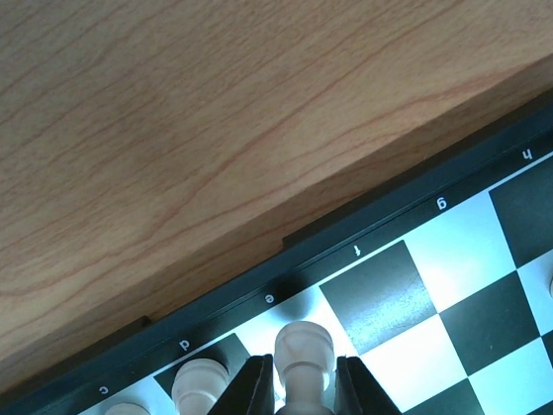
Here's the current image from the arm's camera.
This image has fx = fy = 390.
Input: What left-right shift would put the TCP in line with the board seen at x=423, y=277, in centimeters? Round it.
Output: Roughly 4 centimeters to the right.
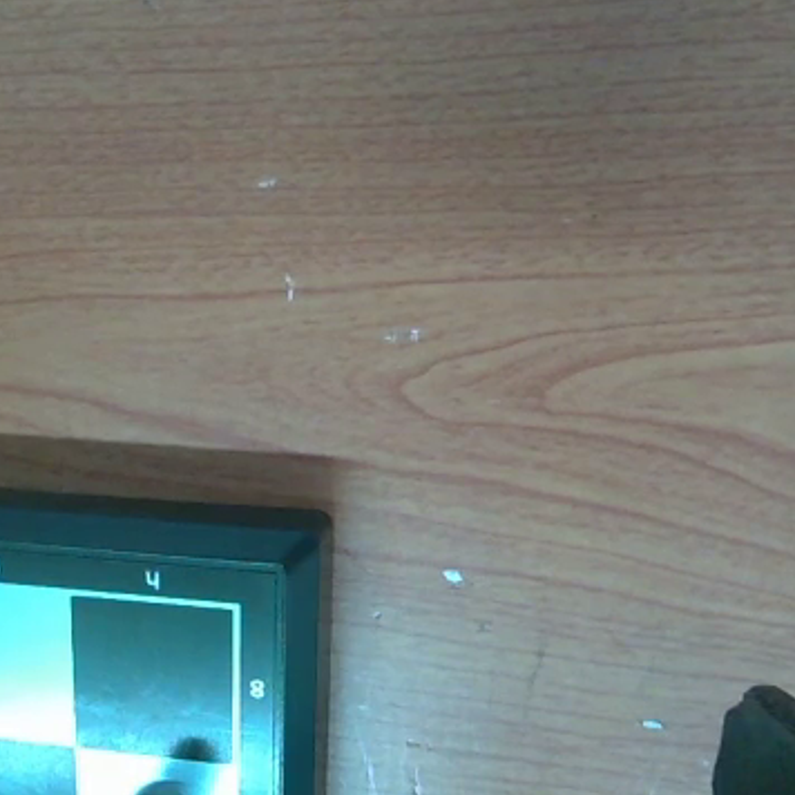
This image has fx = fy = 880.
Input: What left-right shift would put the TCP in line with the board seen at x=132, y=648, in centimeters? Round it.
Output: Roughly 4 centimeters to the left.
